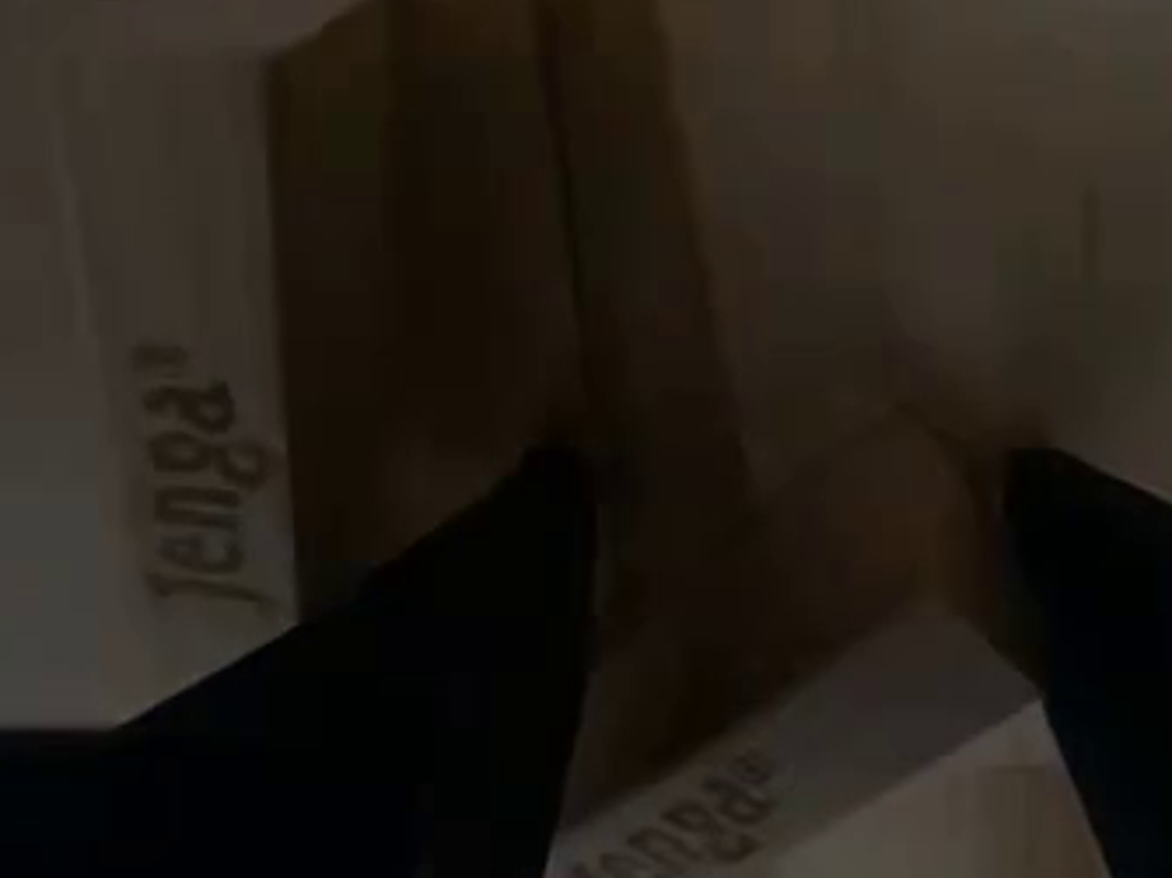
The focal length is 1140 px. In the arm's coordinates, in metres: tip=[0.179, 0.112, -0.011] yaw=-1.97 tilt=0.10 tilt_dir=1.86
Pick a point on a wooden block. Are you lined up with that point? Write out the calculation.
Wooden block: at (40, 117)
Going straight down, the gripper lands at: (826, 501)
Offset right in the image ≈ -0.052 m
Offset up in the image ≈ 0.044 m
Image right, in the arm's axes = (cos(yaw), sin(yaw)) = (cos(-1.97), sin(-1.97)) = (-0.389, -0.921)
Image up, in the arm's axes = (-sin(yaw), cos(yaw)) = (0.921, -0.389)
Move = offset right × image right + offset up × image up = -0.052 × (-0.389, -0.921) + 0.044 × (0.921, -0.389) = (0.061, 0.031) m
Target = tip + move = (0.179, 0.112) + (0.061, 0.031) = (0.240, 0.143) m
Distance to move = √(0.061² + 0.031²) = 0.068 m
Lined up (within 0.02 m)? 0.068 ≥ 0.02, so no
